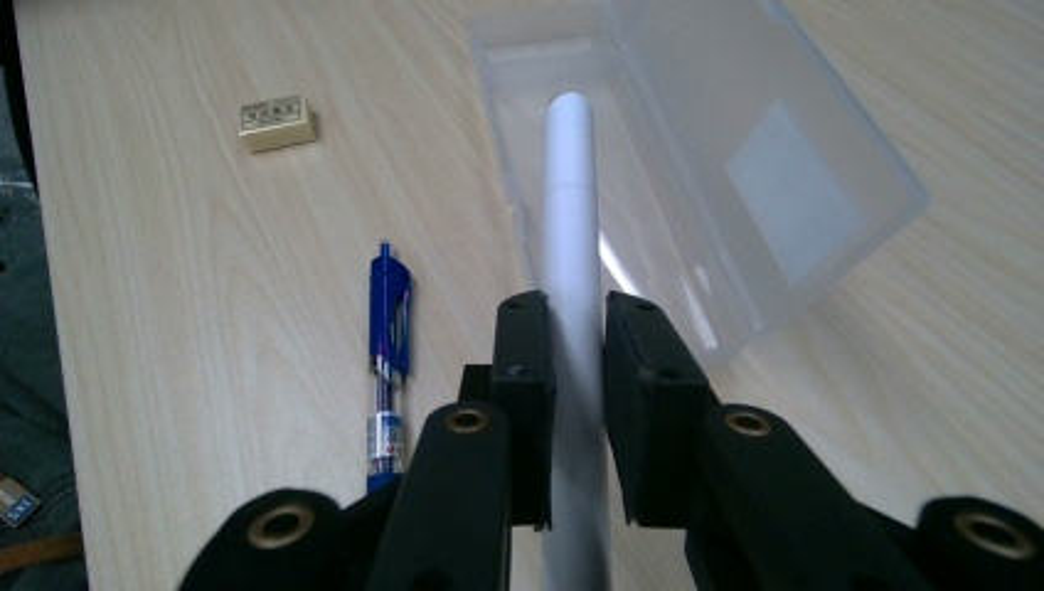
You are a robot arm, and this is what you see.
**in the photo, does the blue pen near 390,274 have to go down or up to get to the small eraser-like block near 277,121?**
Up.

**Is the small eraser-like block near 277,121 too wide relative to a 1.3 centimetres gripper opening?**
Yes.

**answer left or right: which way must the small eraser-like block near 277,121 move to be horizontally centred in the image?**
Right.

